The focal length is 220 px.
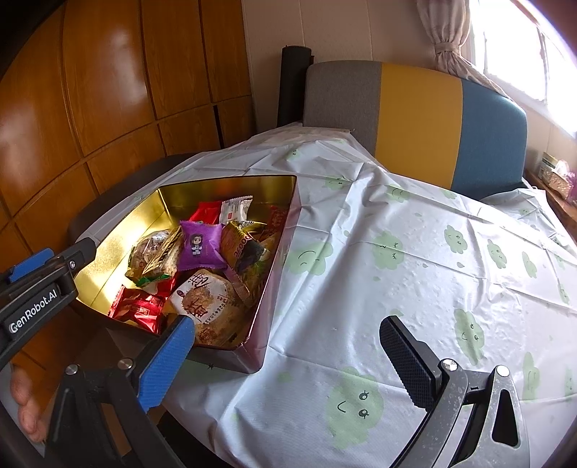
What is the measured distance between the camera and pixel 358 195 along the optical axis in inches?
14.10

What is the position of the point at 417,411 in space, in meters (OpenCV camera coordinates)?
(0.104, 0.128, 0.119)

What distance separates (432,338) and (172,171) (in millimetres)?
728

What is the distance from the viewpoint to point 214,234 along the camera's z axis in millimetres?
234

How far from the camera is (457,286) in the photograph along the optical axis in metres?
0.207

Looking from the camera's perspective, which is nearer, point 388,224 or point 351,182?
point 388,224

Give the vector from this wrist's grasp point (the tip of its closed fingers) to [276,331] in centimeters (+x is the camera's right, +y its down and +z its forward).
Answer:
(-1.1, 3.7, 6.4)

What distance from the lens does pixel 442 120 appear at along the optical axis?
61.9cm

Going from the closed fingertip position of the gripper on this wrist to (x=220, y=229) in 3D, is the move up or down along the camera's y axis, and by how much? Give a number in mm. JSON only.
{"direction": "up", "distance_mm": 61}

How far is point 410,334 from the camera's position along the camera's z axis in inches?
3.26

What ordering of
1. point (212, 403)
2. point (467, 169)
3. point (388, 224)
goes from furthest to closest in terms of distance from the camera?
point (467, 169), point (388, 224), point (212, 403)

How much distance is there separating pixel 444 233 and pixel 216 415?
1.201ft

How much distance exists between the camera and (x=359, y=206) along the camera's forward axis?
0.339 meters

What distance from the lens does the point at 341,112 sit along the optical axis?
840mm

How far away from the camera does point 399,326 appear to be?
9.1cm

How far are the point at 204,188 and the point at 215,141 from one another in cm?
95.8

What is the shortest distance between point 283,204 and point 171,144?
878 mm

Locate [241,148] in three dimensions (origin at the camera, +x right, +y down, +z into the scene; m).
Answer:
(-0.148, -0.337, 0.660)

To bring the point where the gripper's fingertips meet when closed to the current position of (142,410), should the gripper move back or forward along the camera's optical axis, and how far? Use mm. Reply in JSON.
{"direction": "back", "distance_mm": 88}

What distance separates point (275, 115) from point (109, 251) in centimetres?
137.6

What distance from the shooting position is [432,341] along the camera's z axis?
16.4 centimetres

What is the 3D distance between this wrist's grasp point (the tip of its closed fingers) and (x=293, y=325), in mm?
76

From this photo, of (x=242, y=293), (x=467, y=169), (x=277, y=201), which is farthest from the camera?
(x=467, y=169)

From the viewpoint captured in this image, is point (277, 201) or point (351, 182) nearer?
point (277, 201)

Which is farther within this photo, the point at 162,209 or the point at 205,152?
the point at 205,152

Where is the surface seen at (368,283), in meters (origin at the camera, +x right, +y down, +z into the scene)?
(0.086, 0.034, 0.223)

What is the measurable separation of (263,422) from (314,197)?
32.3 cm
